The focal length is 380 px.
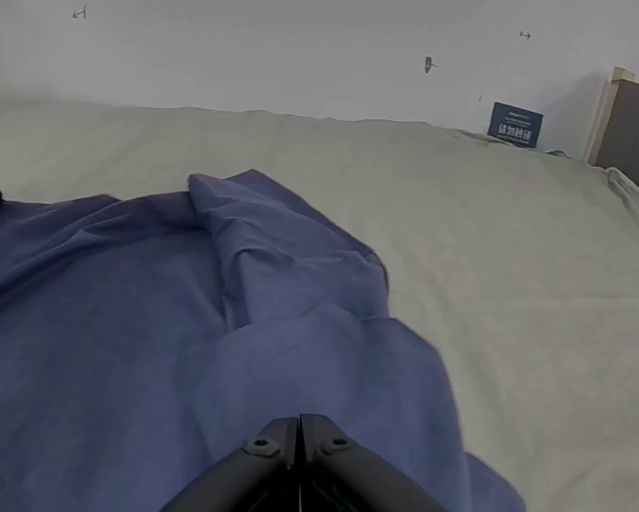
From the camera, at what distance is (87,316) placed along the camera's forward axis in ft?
0.783

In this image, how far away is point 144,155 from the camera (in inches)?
20.64

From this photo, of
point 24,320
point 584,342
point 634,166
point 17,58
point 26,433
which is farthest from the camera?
point 17,58

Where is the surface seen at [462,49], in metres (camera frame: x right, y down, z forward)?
(0.394, -0.561, 0.902)

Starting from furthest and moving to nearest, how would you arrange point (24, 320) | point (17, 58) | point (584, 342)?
point (17, 58) > point (584, 342) > point (24, 320)

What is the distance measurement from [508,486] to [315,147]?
580 mm

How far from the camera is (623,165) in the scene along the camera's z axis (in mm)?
819

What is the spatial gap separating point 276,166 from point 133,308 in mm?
340

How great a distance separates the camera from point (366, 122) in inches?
35.03

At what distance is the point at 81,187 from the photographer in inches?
16.15

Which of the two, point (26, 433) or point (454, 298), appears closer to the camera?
point (26, 433)

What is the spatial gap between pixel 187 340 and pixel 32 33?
1.199m

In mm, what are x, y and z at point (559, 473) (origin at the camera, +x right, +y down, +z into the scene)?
(153, 137, 186)

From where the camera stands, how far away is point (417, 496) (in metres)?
0.065

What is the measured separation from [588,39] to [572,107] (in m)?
0.229

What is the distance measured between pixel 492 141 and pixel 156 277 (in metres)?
0.925

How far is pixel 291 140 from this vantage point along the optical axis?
670mm

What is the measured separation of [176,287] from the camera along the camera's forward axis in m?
0.273

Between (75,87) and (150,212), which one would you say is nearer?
(150,212)

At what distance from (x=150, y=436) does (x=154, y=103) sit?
1005 millimetres

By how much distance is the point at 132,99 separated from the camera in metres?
0.940

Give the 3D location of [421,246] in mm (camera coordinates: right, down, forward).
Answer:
(107, -10, 393)

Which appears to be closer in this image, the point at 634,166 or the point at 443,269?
the point at 443,269
